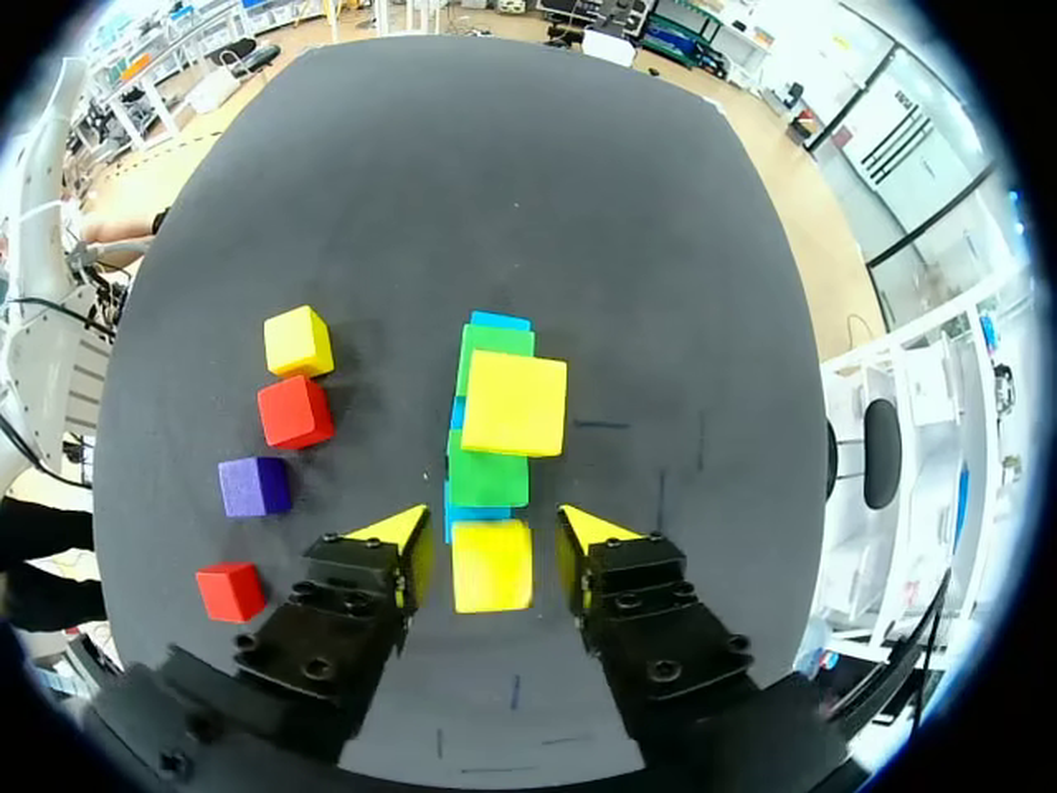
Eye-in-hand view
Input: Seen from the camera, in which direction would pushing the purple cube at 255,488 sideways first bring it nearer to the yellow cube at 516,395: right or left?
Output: right
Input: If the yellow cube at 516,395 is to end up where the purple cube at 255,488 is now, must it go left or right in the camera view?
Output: left
